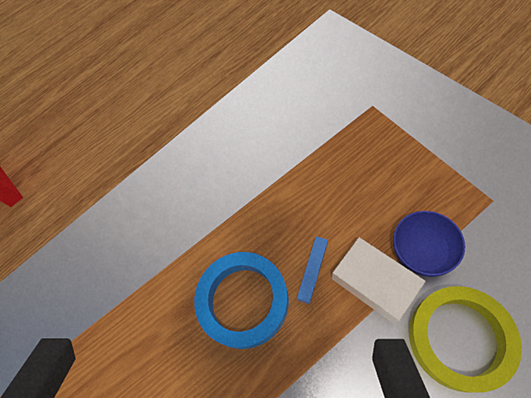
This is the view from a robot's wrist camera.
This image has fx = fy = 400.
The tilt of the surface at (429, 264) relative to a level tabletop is 0 degrees.
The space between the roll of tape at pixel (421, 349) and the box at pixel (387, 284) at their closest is 9 millimeters.
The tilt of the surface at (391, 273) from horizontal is 0 degrees.
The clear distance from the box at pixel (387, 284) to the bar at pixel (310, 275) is 17 millimeters.
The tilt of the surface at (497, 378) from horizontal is 0 degrees.
